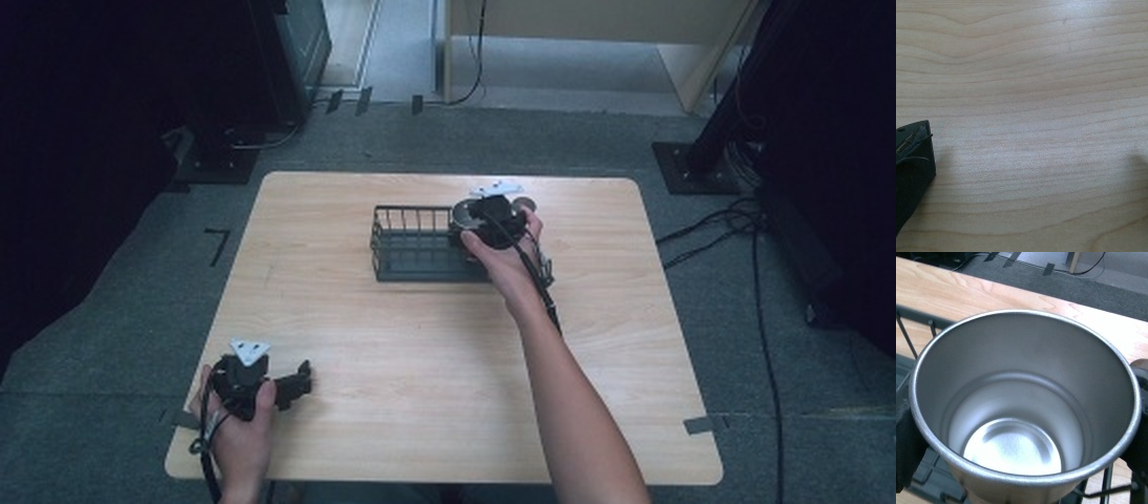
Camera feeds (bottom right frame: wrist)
Need to know if the spot at (909, 340) is further from the camera than the steel cup at pixel (1023, 409).
(A) No (B) Yes
B
Figure out the depth difference between the spot at (1014, 446) and the closer spot at (1065, 330)
(A) 30 millimeters (B) 48 millimeters
A
Compared with the spot at (1019, 377), is the spot at (1111, 413) farther from the camera?
(A) Yes (B) No
B
How far is the spot at (1044, 338) from me, looking through this camera?
(A) 39 millimeters (B) 96 millimeters (C) 61 millimeters
B
Please determine how far apart the steel cup at pixel (1023, 409) and the spot at (1019, 377) are. (in millimetres) No need to be exact.
21 millimeters
Work out how far the spot at (1009, 383) is from the camera's viewpoint.
(A) 115 millimeters (B) 429 millimeters (C) 222 millimeters (D) 830 millimeters
A
Please compute the straight-line distance between the spot at (1014, 446) and the spot at (1009, 383).
(A) 70 millimeters (B) 34 millimeters
B
